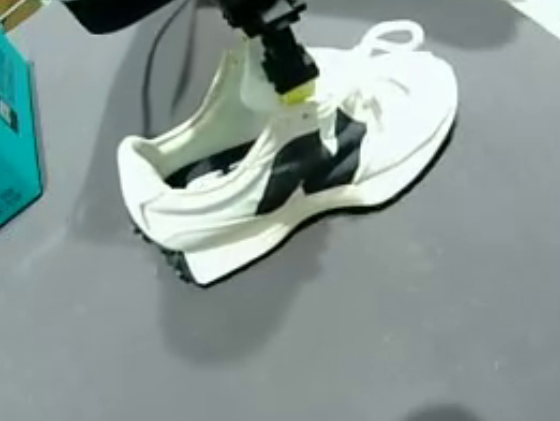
camera to the surface at (x=428, y=282) distance pls
Give it in cm. Answer in a sentence. In this image, the depth of the surface at (x=428, y=282) is roughly 32.3 centimetres.
Depth of the surface at (x=415, y=86) from the viewer, in cm? Use a full sentence. The camera's distance to the surface at (x=415, y=86) comes out to 34.2 centimetres.
I'd like the distance from the camera to the surface at (x=78, y=108). Give it in cm. Answer in a sentence. The surface at (x=78, y=108) appears at a camera distance of 55.7 centimetres.
The surface at (x=127, y=3) and the surface at (x=69, y=59): which is further from the camera? Answer in a sentence. Of the surface at (x=127, y=3) and the surface at (x=69, y=59), the camera is farther from the surface at (x=69, y=59).
I'd like the distance from the camera to the surface at (x=400, y=28). Give it in cm. Answer in a sentence. Along the camera's viewing axis, the surface at (x=400, y=28) is 46.8 centimetres out.
How far do you reckon the surface at (x=400, y=28) is from the surface at (x=76, y=7), in cm? Answer in a sentence. The straight-line distance between the surface at (x=400, y=28) and the surface at (x=76, y=7) is 37.5 centimetres.
Say how far the surface at (x=69, y=59) is from the surface at (x=415, y=86). Give it in cm. Answer in a sentence. The surface at (x=415, y=86) lies at a distance from the surface at (x=69, y=59) of about 55.2 centimetres.
how far the surface at (x=127, y=3) from the surface at (x=78, y=108)
Give it in cm. Answer in a sentence. In the real scene, the surface at (x=127, y=3) and the surface at (x=78, y=108) are separated by 41.8 centimetres, point to point.
